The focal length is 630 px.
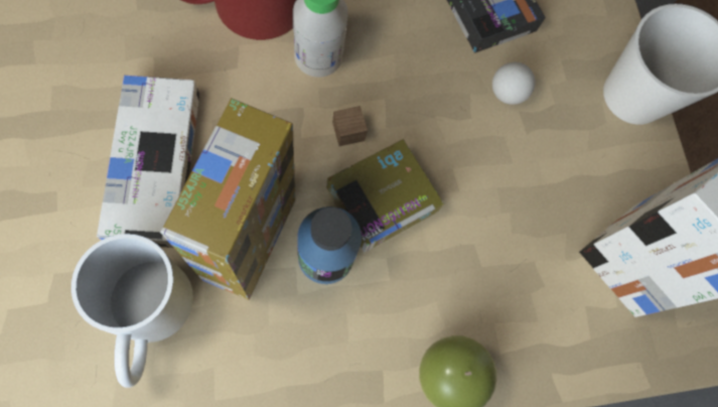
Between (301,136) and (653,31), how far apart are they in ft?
1.120

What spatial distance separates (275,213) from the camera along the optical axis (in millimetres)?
486

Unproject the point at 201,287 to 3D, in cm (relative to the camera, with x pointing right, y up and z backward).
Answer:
(-13.6, -7.3, -54.1)

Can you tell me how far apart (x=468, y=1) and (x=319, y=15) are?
17.3 cm

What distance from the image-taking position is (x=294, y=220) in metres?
0.566

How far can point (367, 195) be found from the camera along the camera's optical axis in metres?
0.548

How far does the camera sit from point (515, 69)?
586mm

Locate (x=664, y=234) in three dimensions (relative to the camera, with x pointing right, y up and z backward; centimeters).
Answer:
(22.2, -2.2, -46.1)

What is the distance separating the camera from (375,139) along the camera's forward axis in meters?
0.595

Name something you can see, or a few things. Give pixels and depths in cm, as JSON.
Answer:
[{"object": "box", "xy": [695, 236], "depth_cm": 43.5}, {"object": "cup", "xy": [675, 59], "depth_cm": 60.9}]

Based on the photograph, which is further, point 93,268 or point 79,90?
point 79,90

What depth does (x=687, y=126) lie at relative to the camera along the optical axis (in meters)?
1.151

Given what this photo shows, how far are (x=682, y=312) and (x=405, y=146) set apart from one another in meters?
0.291

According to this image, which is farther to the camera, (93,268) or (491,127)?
(491,127)

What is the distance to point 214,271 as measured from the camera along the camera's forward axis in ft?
1.476

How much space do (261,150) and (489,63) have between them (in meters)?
0.319

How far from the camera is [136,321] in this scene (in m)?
0.524
